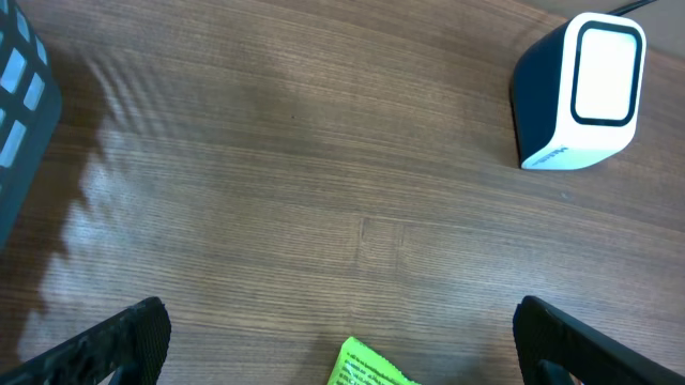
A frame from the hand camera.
To reach the green packet, the white barcode scanner would have to move horizontally in the image, toward the left.
In image terms, the vertical direction the white barcode scanner must move to reach the green packet is down.
